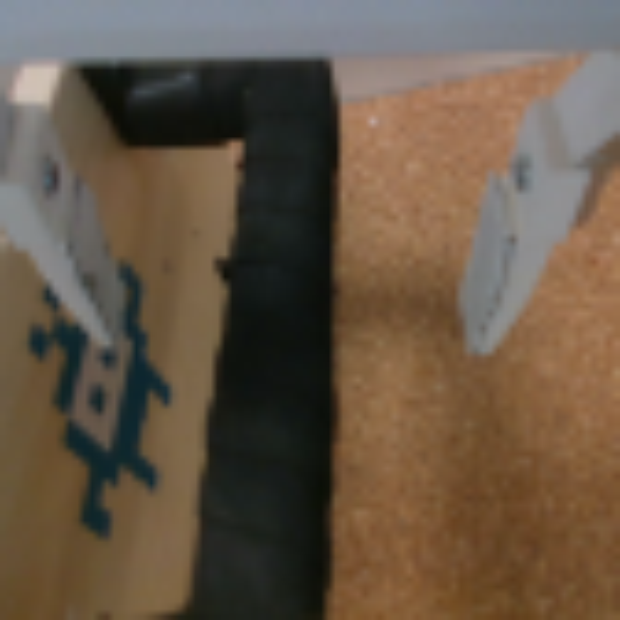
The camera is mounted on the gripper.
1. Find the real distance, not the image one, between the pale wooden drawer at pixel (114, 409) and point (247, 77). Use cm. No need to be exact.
11 centimetres.
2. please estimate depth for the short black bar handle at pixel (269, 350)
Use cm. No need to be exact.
18 centimetres.
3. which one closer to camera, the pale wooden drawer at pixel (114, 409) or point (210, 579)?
Point (210, 579).
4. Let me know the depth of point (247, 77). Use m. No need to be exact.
0.23 metres.
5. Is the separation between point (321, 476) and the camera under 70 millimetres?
Nope.
